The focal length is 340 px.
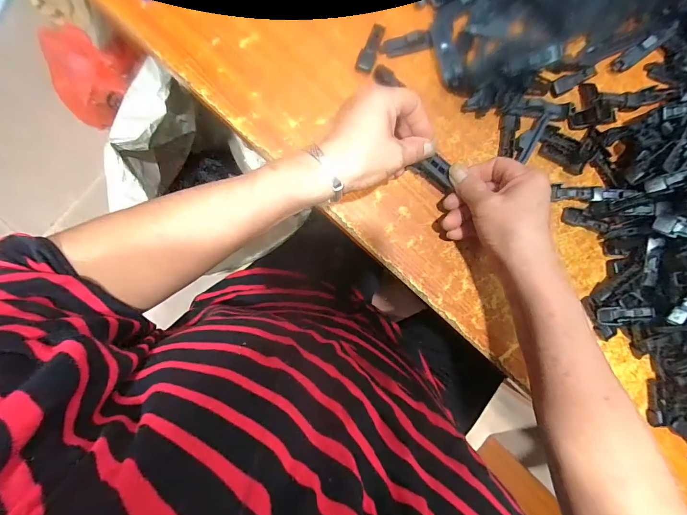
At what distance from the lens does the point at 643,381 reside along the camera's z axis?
1.235 feet

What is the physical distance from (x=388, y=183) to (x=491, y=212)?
11.2 cm

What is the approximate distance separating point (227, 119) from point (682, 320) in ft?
1.604

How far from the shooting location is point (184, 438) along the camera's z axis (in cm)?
14.2

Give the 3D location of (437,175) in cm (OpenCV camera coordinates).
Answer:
(9.2, -8.1, 33.7)

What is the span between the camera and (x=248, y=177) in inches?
10.25

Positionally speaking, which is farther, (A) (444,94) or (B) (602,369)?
(A) (444,94)

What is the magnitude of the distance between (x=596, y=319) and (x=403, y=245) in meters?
0.220

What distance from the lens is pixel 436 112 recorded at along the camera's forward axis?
14.26 inches

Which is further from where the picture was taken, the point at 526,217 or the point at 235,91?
the point at 235,91

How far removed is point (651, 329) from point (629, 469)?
186 millimetres

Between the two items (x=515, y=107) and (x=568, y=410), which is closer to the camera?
(x=568, y=410)

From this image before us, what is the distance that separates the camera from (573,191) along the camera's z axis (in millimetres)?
362

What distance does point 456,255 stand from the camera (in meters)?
0.361

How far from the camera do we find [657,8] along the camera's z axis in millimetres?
352

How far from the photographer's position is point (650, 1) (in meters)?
0.350

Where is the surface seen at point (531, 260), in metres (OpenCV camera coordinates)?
(0.148, 0.002, 0.270)

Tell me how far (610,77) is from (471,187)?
9.04 inches

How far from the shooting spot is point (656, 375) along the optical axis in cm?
37.3

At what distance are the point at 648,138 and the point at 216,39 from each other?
1.449 feet

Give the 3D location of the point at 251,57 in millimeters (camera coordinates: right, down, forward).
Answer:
(-93, -201, 345)
